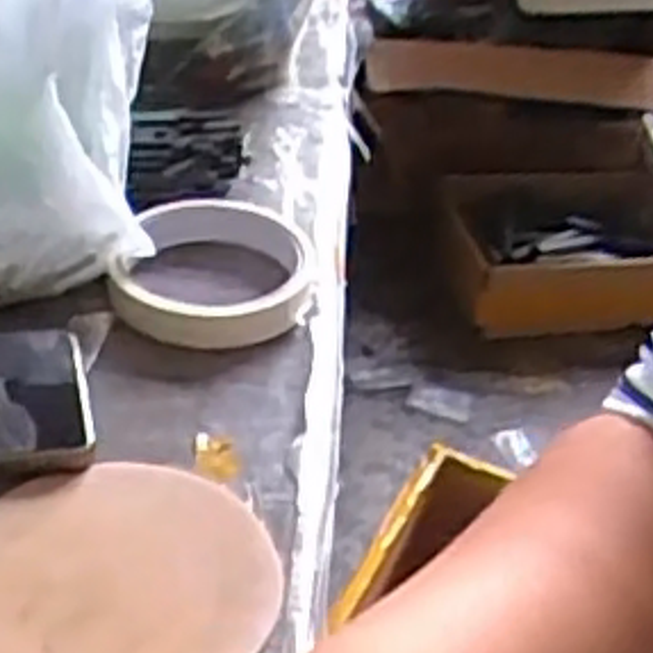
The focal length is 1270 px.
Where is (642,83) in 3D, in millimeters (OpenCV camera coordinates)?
(415, -320, 1724)

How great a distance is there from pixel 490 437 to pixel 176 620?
1235 millimetres

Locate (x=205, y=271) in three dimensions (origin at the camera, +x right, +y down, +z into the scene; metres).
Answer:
(-0.053, -0.024, 0.553)

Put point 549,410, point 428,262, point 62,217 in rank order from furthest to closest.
point 428,262 > point 549,410 > point 62,217

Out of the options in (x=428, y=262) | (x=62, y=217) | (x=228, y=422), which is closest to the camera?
(x=228, y=422)

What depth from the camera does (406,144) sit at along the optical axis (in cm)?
176.7

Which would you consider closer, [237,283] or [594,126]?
[237,283]

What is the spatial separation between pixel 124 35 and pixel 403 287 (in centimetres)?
127.8

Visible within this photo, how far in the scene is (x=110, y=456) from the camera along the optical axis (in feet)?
1.502

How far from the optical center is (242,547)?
42.8 cm

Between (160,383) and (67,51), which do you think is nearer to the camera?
(160,383)

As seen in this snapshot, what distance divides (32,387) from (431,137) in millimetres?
1185

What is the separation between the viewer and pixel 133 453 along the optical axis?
46.3cm

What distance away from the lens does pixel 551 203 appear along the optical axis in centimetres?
176.7

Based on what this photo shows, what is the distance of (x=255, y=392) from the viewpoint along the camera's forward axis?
493mm

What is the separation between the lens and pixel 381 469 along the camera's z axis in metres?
1.568

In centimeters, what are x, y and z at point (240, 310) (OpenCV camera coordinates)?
(-3.5, -0.6, 51.1)

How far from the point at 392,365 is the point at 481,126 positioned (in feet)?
1.241

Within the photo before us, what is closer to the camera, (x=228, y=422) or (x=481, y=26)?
(x=228, y=422)

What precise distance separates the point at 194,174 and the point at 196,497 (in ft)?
0.658

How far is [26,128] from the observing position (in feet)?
1.750

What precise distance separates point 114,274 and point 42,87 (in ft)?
0.295

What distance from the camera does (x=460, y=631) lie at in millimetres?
278
